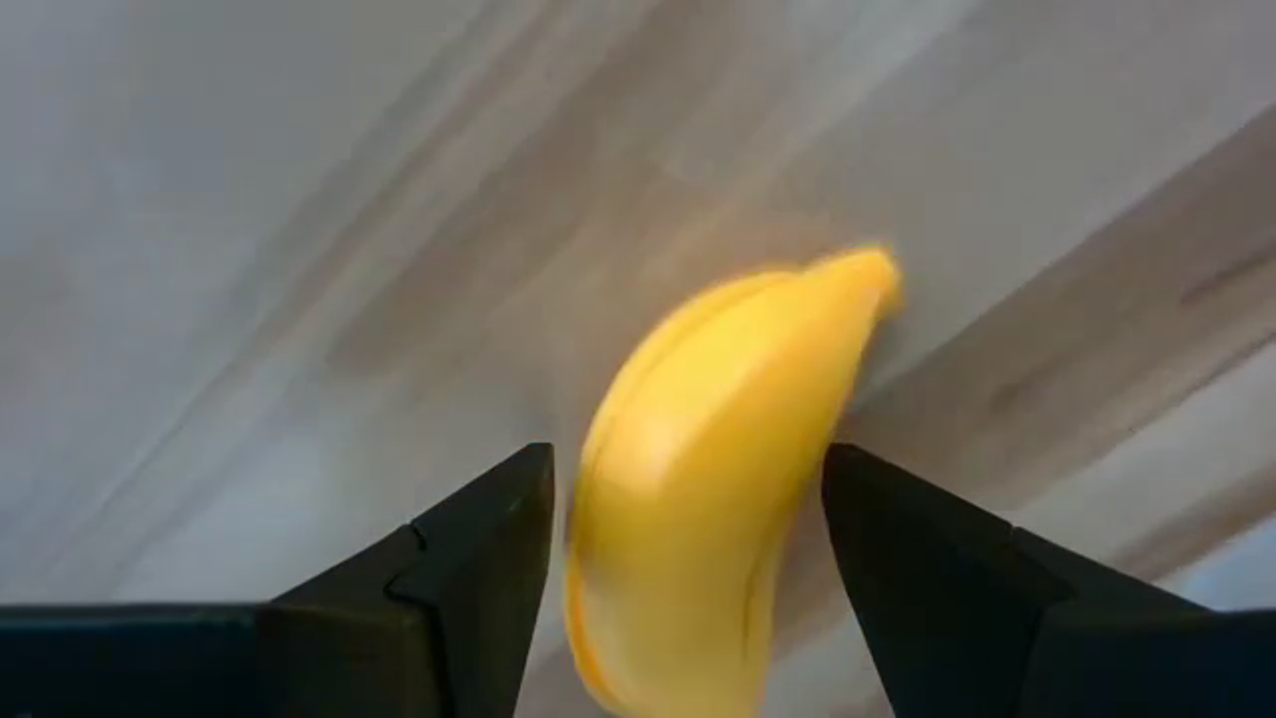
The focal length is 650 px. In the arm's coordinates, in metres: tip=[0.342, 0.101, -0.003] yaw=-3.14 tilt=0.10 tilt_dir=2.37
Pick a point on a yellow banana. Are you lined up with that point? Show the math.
Yellow banana: at (720, 479)
Spot straight below the gripper: (703, 478)
Error right in the picture ≈ 0.001 m
Error up in the picture ≈ 0.006 m
Picture right, in the arm's axes = (cos(yaw), sin(yaw)) = (cos(-3.14), sin(-3.14)) = (-1.000, -0.002)
Picture up, in the arm's axes = (-sin(yaw), cos(yaw)) = (0.002, -1.000)
Move = error right * picture right + error up * picture up = 0.001 * (-1.000, -0.002) + 0.006 * (0.002, -1.000) = (-0.001, -0.006) m
New position = tip + move = (0.342, 0.101) + (-0.001, -0.006) = (0.341, 0.095) m
Distance to move = sqrt((-0.001)^2 + (-0.006)^2) = 0.006 m
Lined up (within 0.02 m)? 0.006 < 0.02, so yes
